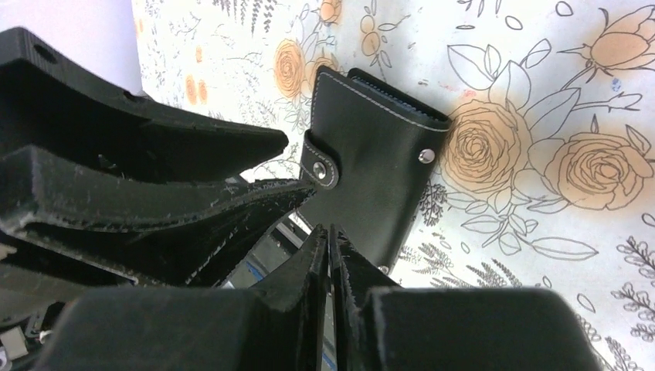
Relative to the camera, the spot at pixel (301, 256) sits at a depth of ten centimetres.
The estimated depth of the spot at pixel (308, 25) from the camera is twenty-one centimetres.
Measured from the camera, the farther of the spot at pixel (365, 30) and the spot at pixel (163, 280) is the spot at pixel (365, 30).
The nearer to the camera, of the spot at pixel (475, 151) and the spot at pixel (619, 148), is the spot at pixel (619, 148).
